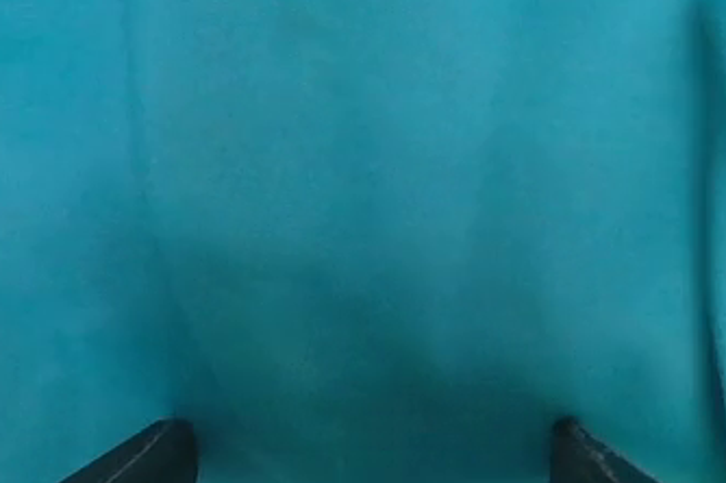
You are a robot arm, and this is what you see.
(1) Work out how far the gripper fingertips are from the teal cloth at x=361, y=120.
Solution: Approximately 5.6 centimeters.
